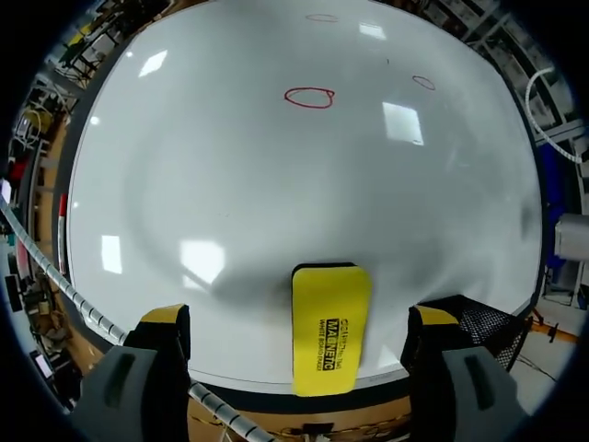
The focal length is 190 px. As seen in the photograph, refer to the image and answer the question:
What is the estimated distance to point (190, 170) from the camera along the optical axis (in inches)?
5.30

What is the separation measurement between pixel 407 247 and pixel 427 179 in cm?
6.4

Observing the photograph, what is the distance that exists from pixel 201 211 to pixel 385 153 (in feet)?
0.50

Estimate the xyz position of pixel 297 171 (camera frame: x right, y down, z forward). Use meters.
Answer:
(-0.001, -0.039, 0.137)

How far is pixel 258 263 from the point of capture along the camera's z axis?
13.5 cm

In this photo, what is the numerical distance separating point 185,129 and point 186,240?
0.10 meters

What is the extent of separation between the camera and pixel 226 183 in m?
0.14

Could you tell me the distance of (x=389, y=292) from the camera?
13.9 centimetres

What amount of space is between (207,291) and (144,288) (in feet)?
0.24

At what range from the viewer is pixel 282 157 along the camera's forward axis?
137mm

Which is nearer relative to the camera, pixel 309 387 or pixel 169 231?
pixel 309 387

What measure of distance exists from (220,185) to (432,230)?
7.02 inches

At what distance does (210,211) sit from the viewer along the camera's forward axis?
13.5 cm

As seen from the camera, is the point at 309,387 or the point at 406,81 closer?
the point at 309,387

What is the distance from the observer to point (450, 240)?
141 mm

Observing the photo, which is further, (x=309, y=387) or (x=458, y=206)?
(x=458, y=206)

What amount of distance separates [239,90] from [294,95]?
50 millimetres

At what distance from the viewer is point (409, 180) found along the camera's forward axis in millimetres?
140

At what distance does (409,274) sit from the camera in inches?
5.48

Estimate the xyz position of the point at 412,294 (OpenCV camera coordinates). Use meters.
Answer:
(0.098, 0.059, 0.139)

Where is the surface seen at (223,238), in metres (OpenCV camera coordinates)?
(-0.056, 0.010, 0.135)
